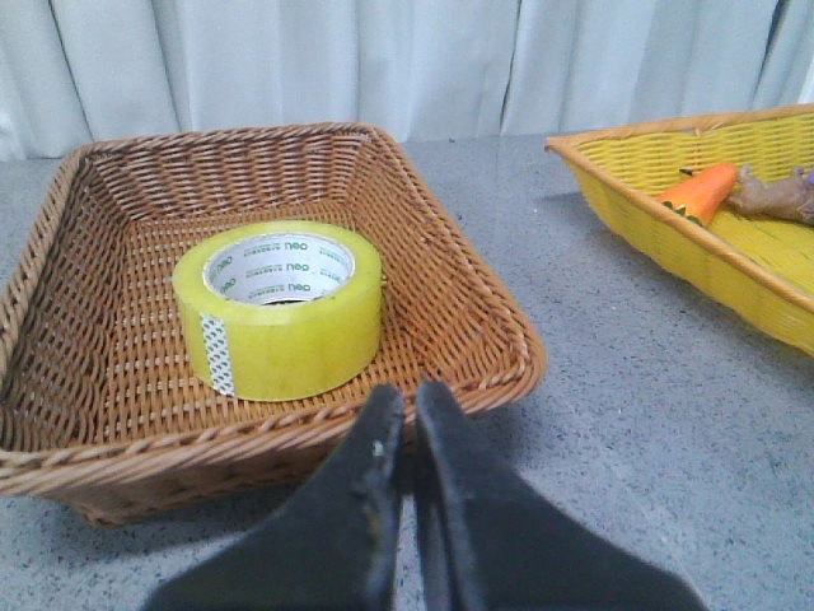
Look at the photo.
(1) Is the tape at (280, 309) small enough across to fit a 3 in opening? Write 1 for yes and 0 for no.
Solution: 0
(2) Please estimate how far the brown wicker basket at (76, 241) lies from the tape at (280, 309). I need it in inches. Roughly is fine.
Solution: Approximately 7 in.
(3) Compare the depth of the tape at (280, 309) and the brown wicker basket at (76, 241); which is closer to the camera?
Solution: The tape.
